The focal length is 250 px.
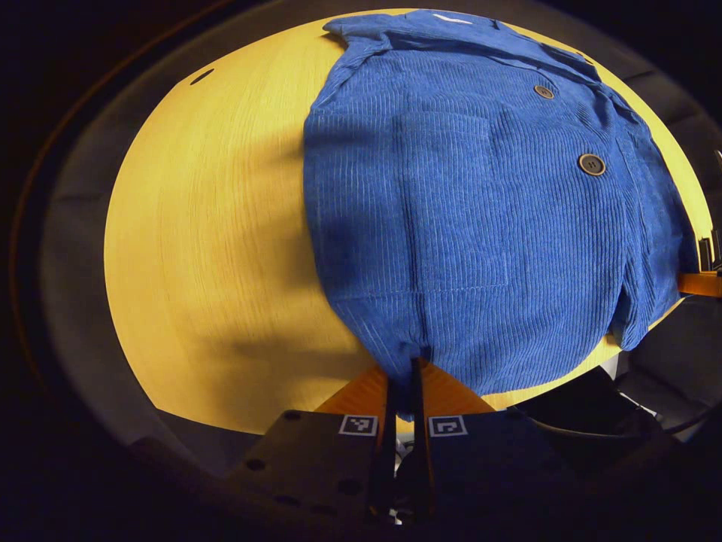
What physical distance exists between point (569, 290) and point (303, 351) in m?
0.18

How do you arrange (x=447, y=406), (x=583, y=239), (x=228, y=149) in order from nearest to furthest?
1. (x=447, y=406)
2. (x=583, y=239)
3. (x=228, y=149)

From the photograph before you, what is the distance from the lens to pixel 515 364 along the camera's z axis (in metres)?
0.12

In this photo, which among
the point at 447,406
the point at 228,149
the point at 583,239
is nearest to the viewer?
the point at 447,406

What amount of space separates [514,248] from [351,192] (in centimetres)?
10.4

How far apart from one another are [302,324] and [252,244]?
67 mm

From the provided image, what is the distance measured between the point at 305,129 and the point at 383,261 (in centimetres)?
11.9

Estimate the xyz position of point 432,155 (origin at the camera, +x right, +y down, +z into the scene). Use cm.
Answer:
(3.9, -7.9, 12.4)

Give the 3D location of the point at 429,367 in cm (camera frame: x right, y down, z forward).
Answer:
(3.6, 6.0, 11.7)

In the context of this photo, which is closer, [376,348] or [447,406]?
[447,406]

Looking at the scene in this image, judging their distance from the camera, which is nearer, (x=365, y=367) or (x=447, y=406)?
(x=447, y=406)

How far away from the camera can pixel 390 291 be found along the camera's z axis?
0.13 meters

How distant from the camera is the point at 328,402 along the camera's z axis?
9.3 cm

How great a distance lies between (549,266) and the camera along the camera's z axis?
117 mm

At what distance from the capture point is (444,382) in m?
0.10

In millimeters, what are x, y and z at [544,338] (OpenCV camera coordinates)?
(116, 50, 117)

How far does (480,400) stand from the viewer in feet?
0.26

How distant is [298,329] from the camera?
0.481ft

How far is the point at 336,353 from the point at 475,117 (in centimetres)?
20.0

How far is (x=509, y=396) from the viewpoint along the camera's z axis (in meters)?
0.13

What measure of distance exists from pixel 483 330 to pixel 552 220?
0.310ft

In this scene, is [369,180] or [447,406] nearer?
[447,406]

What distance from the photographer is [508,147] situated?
11.6 cm
